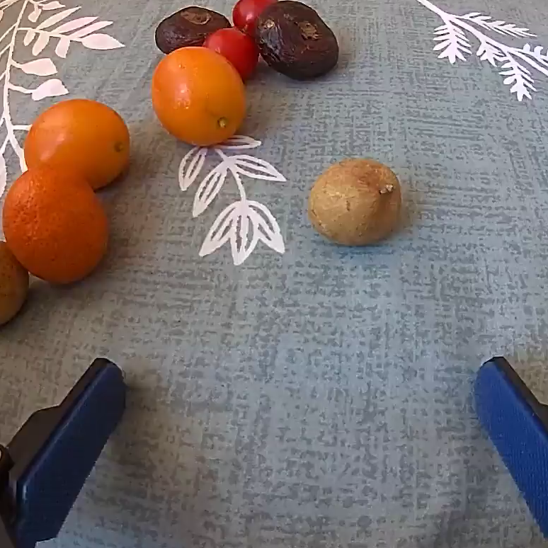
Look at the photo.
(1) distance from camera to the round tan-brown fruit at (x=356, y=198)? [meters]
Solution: 0.122 m.
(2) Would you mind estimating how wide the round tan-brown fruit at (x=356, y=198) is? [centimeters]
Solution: 2.7 cm.
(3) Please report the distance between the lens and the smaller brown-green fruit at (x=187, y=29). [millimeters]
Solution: 196 mm.
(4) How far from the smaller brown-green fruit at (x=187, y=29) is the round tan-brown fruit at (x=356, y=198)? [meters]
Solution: 0.140 m.
